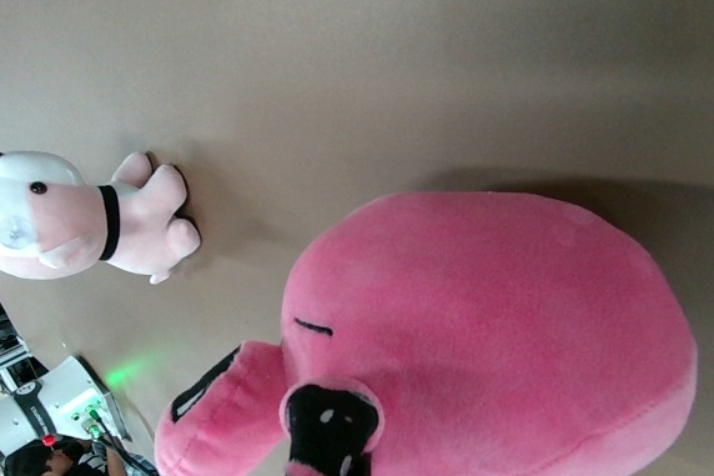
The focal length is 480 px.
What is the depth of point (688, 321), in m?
0.235
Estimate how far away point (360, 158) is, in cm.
32.2
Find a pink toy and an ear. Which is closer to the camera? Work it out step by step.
Pink toy: pixel (35, 223), depth: about 38.7 cm
Ear: pixel (219, 429), depth: about 15.5 cm
Depths: 15.5 < 38.7
Closer: ear
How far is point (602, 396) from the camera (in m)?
0.146
